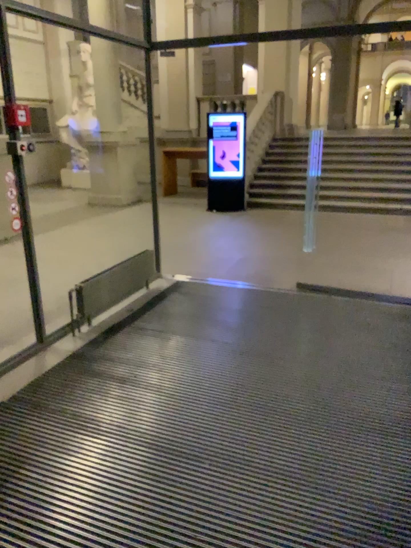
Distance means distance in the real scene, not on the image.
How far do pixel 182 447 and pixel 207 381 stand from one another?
0.66 meters

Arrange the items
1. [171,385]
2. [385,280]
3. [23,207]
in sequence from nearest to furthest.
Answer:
[171,385] < [23,207] < [385,280]

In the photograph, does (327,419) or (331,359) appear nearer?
(327,419)

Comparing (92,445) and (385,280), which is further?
(385,280)

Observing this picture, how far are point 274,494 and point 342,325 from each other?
1.98 metres

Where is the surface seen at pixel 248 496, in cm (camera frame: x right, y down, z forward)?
(19, 101, 204)

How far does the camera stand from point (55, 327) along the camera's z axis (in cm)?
380

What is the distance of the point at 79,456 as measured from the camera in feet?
7.53

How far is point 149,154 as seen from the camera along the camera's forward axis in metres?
4.78

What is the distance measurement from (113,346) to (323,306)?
75.2 inches

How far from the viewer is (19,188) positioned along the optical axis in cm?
311

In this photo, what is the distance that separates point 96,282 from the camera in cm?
392

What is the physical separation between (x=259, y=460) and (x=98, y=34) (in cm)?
337

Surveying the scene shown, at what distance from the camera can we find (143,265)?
15.3 feet

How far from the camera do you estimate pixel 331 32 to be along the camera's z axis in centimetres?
381

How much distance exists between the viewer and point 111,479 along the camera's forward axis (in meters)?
2.14

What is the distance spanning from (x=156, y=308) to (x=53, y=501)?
225 cm

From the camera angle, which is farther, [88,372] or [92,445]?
[88,372]

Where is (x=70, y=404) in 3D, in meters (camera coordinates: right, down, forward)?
(-0.79, 0.81, 2.72)

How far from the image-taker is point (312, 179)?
4.39 metres

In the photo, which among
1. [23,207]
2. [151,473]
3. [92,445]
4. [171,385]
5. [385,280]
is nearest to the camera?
[151,473]

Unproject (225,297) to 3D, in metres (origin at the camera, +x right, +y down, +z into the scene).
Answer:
(0.19, 0.28, 4.37)

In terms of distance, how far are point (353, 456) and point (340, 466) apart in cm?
11
